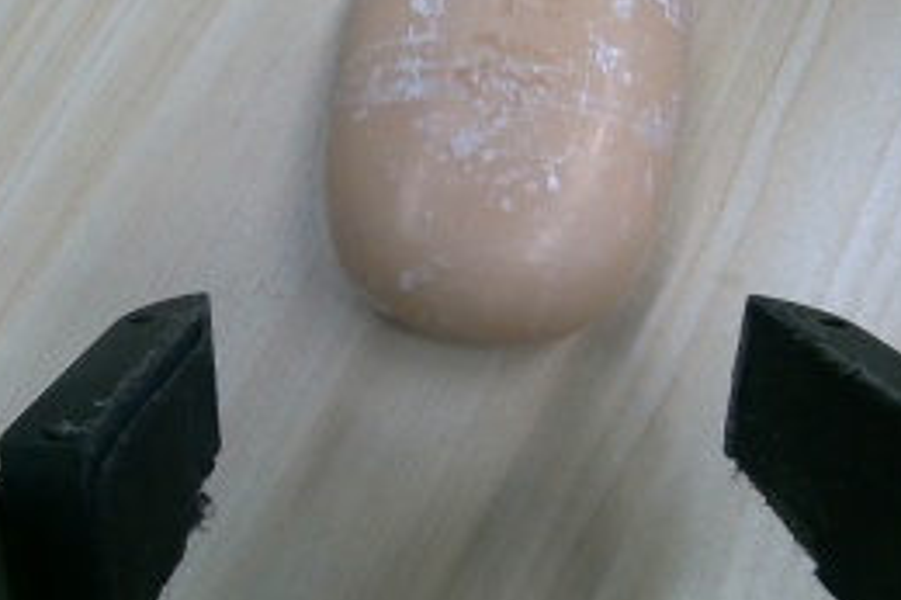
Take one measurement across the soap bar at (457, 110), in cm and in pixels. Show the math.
True span ~ 5.6 cm
Endpoints: (334, 110), (677, 110)
Span in the image = 677 - 334 = 343 px
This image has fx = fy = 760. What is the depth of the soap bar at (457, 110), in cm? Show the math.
Distance = focal length * true span / span in the image = 760 * 5.6 / 343 = 12.4 cm
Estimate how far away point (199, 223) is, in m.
0.14
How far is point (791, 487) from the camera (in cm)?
8.5
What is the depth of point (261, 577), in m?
0.13
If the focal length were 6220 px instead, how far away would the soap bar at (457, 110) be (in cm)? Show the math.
Distance = focal length * true span / span in the image = 6220 * 5.6 / 343 = 101.6 cm
